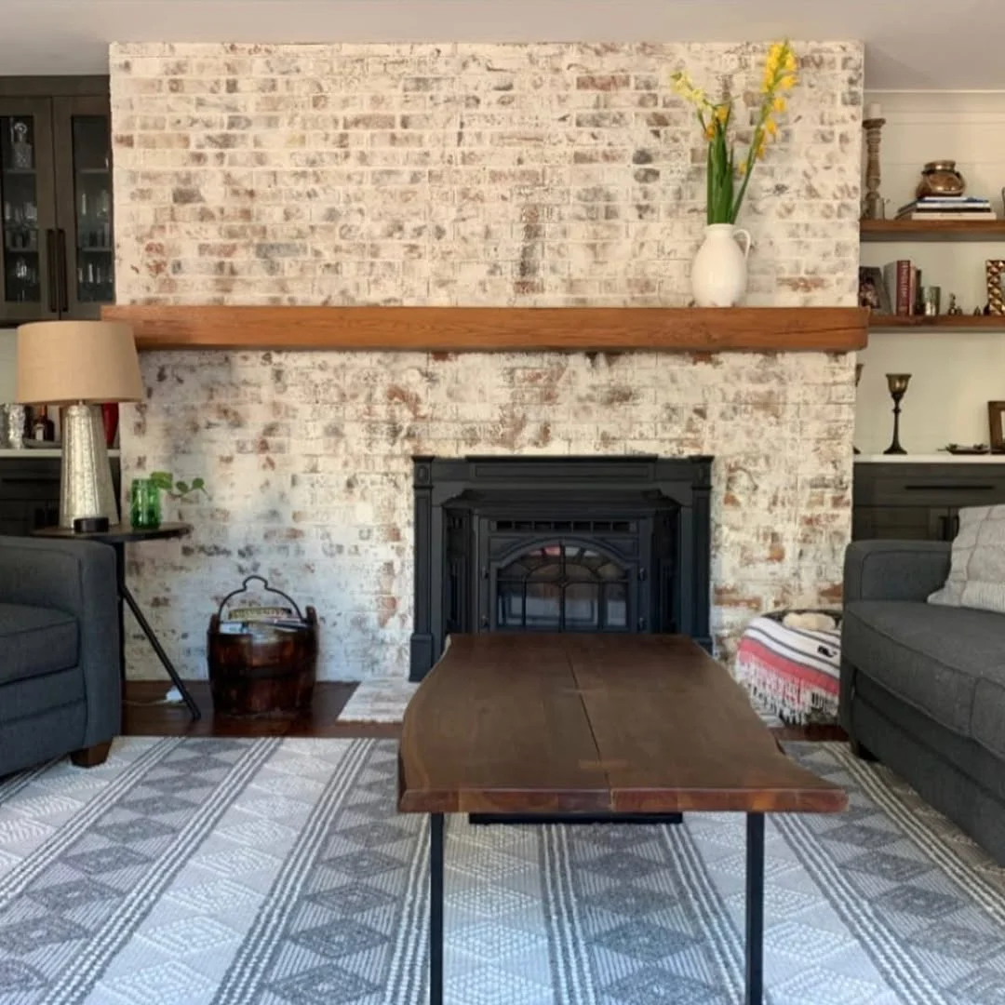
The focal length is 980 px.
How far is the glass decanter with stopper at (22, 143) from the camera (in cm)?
414.1
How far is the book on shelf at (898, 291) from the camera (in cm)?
433.2
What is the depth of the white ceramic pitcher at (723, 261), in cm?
366.8
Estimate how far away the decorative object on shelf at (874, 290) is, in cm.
440.6
